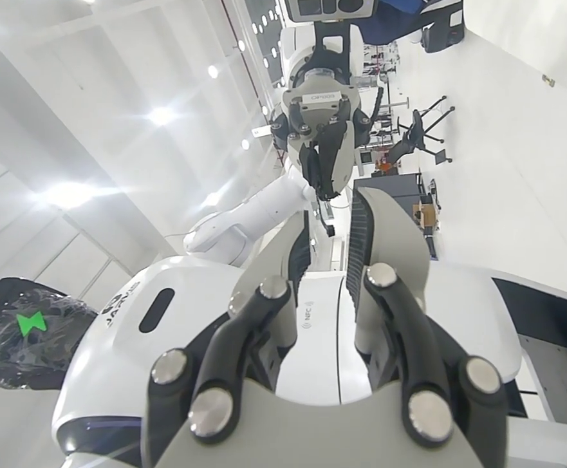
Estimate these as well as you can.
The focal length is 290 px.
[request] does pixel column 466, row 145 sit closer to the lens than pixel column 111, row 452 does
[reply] No
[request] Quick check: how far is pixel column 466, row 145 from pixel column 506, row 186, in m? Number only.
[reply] 0.86
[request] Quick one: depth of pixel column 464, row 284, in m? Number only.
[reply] 0.35
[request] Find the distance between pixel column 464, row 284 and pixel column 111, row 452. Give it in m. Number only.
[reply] 0.49
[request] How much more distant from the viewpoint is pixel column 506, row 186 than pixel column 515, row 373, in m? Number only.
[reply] 1.51
